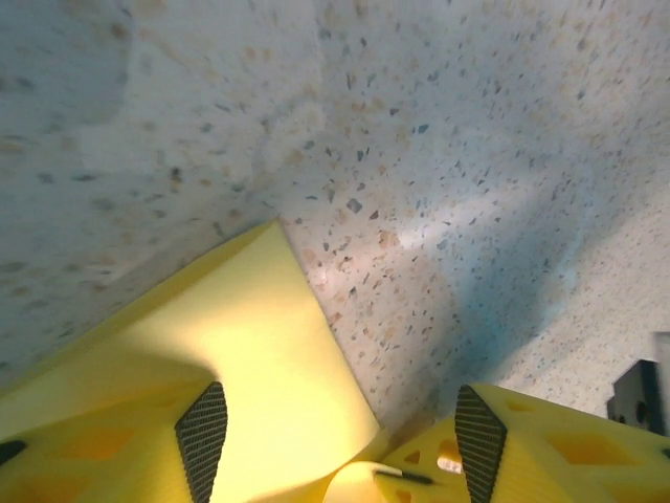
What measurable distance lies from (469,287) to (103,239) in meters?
0.119

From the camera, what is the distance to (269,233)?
0.307 feet

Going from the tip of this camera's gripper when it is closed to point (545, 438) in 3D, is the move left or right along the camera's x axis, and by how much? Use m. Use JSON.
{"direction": "right", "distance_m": 0.034}

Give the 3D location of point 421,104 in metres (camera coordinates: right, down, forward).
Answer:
(0.022, -0.038, 0.106)

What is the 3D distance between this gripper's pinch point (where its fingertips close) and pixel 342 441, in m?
0.052

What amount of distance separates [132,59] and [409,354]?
0.386 feet

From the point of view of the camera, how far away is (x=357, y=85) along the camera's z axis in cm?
9.3

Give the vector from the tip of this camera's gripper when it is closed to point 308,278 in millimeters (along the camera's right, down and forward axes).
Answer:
(-8, -27, 12)

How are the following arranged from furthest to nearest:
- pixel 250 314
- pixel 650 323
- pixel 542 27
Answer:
pixel 650 323 → pixel 542 27 → pixel 250 314

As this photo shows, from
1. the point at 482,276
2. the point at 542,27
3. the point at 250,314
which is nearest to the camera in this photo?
the point at 250,314

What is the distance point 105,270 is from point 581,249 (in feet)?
0.644

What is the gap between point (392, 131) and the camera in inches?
4.08

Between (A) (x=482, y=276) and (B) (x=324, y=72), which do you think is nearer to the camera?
(B) (x=324, y=72)

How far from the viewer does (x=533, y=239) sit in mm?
162

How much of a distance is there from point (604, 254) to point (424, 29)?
6.70 inches

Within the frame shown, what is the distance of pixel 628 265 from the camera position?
0.234 meters

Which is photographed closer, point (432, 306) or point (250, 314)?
point (250, 314)

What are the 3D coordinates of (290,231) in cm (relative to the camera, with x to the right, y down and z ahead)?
(-1.1, -0.5, 9.7)

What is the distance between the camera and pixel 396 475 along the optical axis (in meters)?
0.144

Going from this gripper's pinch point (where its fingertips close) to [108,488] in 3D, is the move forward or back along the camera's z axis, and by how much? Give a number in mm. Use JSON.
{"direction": "back", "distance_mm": 42}

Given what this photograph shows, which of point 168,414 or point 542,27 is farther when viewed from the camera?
point 542,27

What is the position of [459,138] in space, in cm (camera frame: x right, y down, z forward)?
(3.6, -3.2, 11.8)

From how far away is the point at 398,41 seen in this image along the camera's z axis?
95 millimetres

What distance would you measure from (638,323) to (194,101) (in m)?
0.329

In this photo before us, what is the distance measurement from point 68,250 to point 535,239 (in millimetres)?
157

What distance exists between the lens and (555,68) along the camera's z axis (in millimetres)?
132

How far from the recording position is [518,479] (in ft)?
0.204
